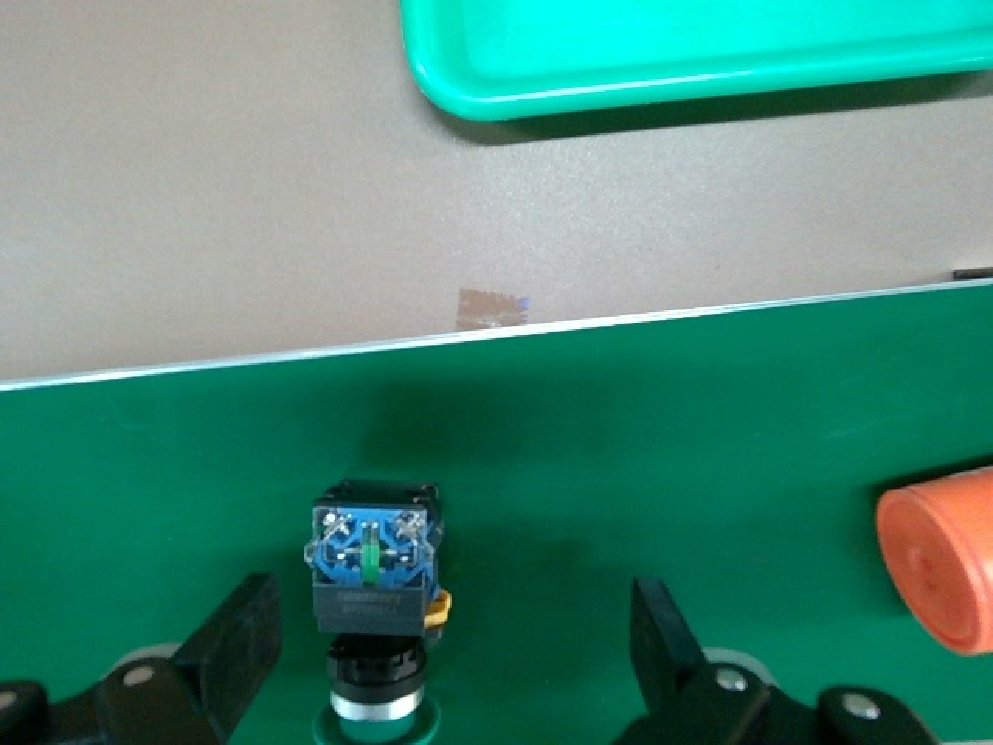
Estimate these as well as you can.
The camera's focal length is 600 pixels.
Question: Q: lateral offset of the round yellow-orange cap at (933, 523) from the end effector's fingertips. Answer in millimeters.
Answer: 128 to the right

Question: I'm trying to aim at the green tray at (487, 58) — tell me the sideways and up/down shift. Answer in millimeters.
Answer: 7 to the right / 177 up

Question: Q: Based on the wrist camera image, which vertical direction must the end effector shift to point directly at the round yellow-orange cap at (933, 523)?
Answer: up

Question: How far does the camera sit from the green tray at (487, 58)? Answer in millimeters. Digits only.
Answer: 239

